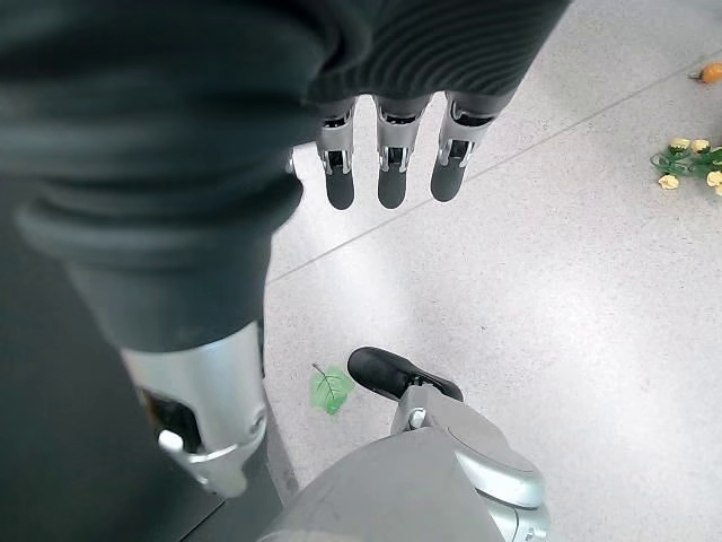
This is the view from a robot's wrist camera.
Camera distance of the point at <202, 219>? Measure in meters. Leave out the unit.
0.055
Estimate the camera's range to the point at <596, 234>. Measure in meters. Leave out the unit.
0.591
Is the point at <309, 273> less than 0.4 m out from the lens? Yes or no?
No.
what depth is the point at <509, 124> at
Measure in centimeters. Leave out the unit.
65.7
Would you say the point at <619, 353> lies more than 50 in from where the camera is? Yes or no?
No.
